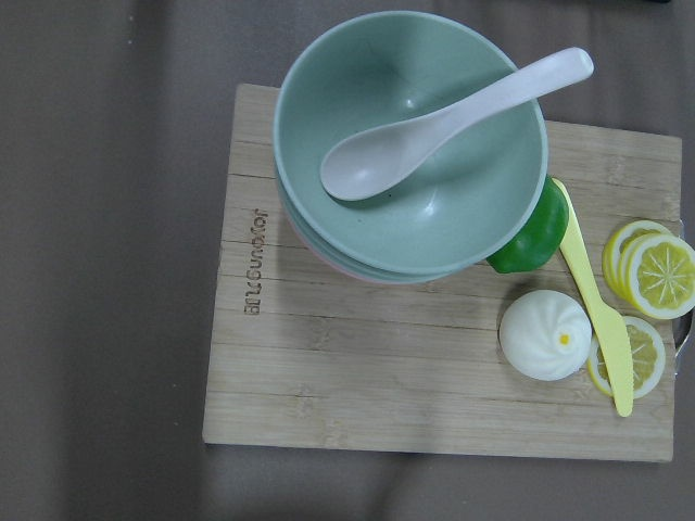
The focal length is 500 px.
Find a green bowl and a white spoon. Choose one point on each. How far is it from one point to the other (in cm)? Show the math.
Green bowl: pixel (382, 67), depth ≈ 28.1 cm
White spoon: pixel (370, 162), depth ≈ 28.3 cm
Difference across the image ≈ 5.3 cm
Depth difference = 28.3 − 28.1 = 0.2 cm
Distance = √(difference across the image² + depth difference²) = √(5.3² + 0.2²) = 5.3 cm
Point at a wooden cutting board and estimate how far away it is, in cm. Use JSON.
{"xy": [341, 363], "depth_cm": 34.0}
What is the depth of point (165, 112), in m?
0.344
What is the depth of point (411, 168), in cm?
27.9
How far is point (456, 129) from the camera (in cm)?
26.3
